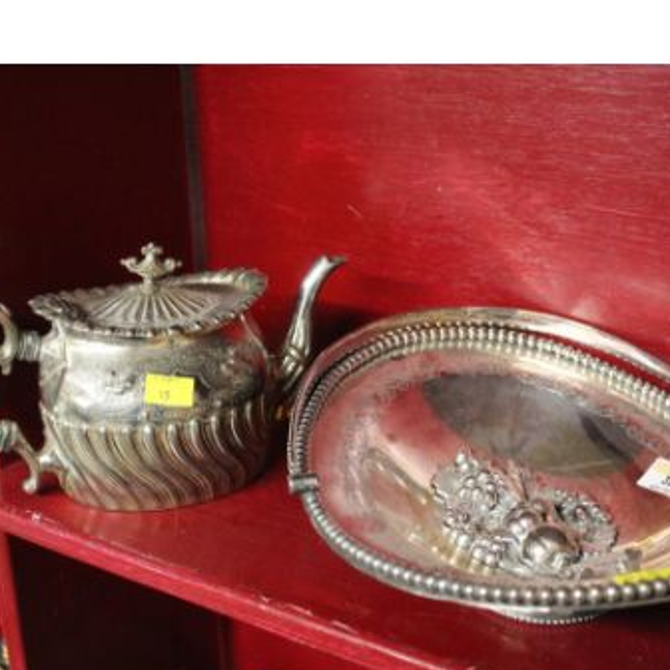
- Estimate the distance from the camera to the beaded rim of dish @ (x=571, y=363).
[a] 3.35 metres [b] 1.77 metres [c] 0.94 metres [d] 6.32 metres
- c
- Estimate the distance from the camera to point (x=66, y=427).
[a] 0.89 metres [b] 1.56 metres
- a
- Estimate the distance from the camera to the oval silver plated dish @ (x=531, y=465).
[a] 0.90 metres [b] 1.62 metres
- a
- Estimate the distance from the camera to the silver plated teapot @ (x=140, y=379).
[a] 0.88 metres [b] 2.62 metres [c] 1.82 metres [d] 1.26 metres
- a
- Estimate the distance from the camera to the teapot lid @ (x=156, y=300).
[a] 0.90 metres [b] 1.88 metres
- a
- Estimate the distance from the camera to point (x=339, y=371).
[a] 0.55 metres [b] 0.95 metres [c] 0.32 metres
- b
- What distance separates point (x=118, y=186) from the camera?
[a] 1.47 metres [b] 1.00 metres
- b
